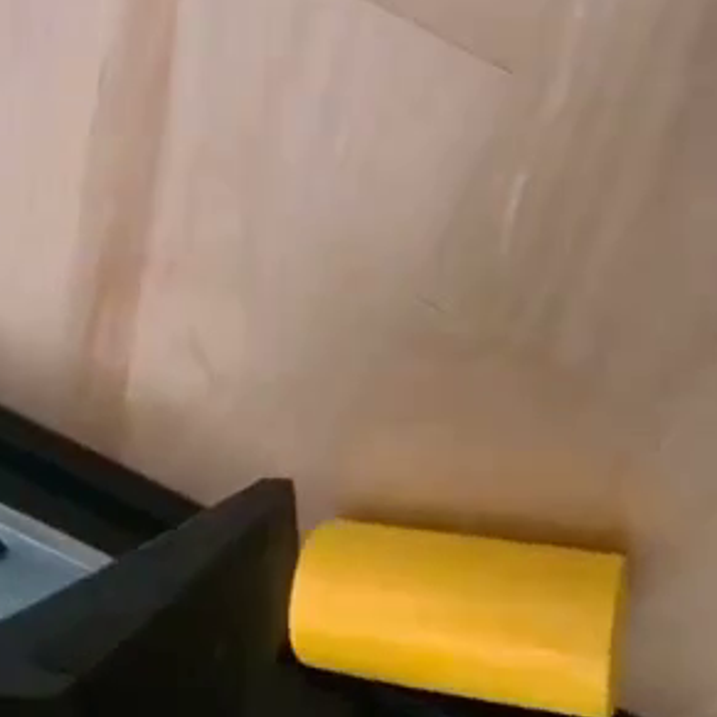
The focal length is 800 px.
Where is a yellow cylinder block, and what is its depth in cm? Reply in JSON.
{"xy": [454, 614], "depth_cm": 14.3}
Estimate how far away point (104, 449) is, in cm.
18.4
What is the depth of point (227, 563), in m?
0.083
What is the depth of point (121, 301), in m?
0.153
